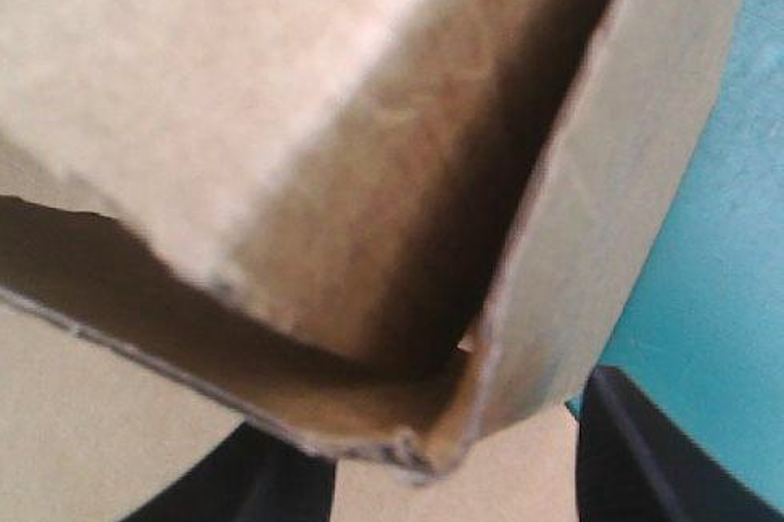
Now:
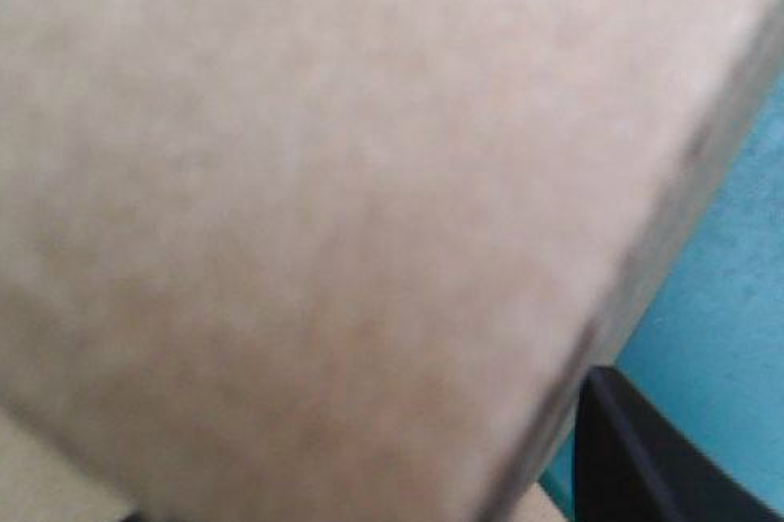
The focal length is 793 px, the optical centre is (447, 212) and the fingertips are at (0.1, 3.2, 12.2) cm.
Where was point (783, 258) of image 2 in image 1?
[768, 174]
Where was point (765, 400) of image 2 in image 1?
[747, 305]
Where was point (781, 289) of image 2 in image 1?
[766, 202]
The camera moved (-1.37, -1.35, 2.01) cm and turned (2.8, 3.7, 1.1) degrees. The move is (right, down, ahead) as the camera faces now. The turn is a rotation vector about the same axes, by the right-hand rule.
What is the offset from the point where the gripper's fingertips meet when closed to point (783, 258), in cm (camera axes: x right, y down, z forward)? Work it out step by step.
Same point in image 1: (768, 174)
Lens distortion: small
With the camera's turn undone = (768, 174) rotated by (-2.8, -3.7, -1.1) degrees = (709, 208)
Disparity in x = 709 − 783 = -74 px
Pixels from centre = 709 − 447 = 262 px
Depth = (focal length × move right − pixels from centre × move ahead) / disparity = (793 × (-1.37) − 262 × 2.01) / (-74) = (-1086.41 − 526.62) / (-74) = -1613.03 / (-74) = 21.8 cm
Right of the camera = (x − centre x) × depth / focal length = (783 − 447) × 21.8 / 793 = 9.2 cm
Down from the camera = (y − centre y) × depth / focal length = (258 − 212) × 21.8 / 793 = 1.3 cm
From the fingertips = (right, down, depth) − fingertips = (9.2, 1.3, 21.8) − (0.1, 3.2, 12.2) = (9.1, -1.9, 9.6) cm
Is that point where the fingertips would close? no
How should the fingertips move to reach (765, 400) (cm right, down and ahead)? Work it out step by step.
Same point in image 1: (747, 305)
Lens distortion: small
With the camera's turn undone = (747, 305) rotated by (-2.8, -3.7, -1.1) degrees = (694, 337)
Disparity in x = 694 − 765 = -71 px
Pixels from centre = 694 − 447 = 247 px
Depth = (focal length × move right − pixels from centre × move ahead) / disparity = (793 × (-1.37) − 247 × 2.01) / (-71) = (-1086.41 − 496.47) / (-71) = -1582.88 / (-71) = 22.3 cm
Right of the camera = (x − centre x) × depth / focal length = (765 − 447) × 22.3 / 793 = 8.9 cm
Down from the camera = (y − centre y) × depth / focal length = (400 − 212) × 22.3 / 793 = 5.3 cm
From the fingertips = (right, down, depth) − fingertips = (8.9, 5.3, 22.3) − (0.1, 3.2, 12.2) = (8.8, 2.1, 10.1) cm
Is that point where the fingertips would close? no
